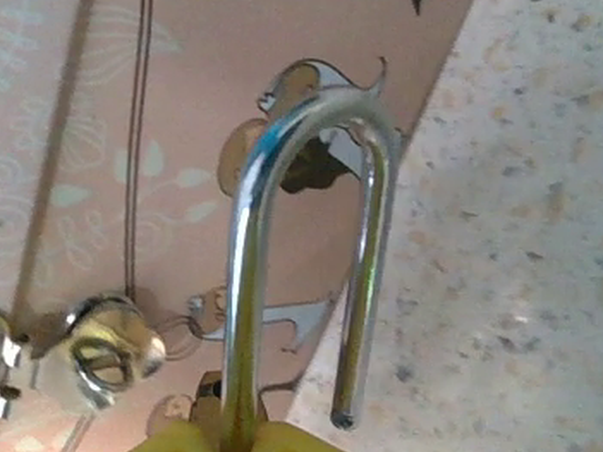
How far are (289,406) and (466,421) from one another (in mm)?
48

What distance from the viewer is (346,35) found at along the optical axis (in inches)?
4.22

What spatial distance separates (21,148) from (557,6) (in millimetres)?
84

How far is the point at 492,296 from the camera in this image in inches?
4.62

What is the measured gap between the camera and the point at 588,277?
10.5 cm

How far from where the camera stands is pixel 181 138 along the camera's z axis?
0.323 feet

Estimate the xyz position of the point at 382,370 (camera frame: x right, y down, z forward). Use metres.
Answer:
(0.016, 0.028, 0.136)

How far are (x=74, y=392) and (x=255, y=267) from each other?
46 mm

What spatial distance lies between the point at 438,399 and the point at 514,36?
64 millimetres

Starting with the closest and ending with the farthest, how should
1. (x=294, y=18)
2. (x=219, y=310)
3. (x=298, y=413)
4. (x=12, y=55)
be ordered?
(x=12, y=55), (x=294, y=18), (x=219, y=310), (x=298, y=413)

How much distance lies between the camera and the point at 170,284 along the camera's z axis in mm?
112

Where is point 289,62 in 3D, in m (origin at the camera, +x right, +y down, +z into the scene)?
(-0.002, -0.025, 0.103)

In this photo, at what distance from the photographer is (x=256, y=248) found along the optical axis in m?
0.080

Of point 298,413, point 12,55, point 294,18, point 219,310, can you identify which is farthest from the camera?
point 298,413

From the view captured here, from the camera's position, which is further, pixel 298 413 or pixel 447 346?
pixel 298 413

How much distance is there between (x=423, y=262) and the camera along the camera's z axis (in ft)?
0.422

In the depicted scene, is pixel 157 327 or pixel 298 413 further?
pixel 298 413

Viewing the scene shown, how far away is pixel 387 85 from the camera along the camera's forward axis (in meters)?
0.119

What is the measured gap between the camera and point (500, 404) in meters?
0.116

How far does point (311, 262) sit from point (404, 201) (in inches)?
0.84

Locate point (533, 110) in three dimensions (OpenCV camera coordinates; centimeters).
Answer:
(3.7, -1.9, 11.2)

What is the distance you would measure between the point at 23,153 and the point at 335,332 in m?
0.082
